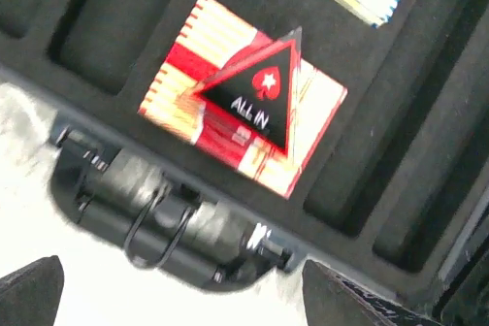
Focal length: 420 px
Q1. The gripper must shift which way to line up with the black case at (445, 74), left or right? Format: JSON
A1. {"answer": "right"}

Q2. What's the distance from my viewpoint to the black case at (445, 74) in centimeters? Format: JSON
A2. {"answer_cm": 24.5}

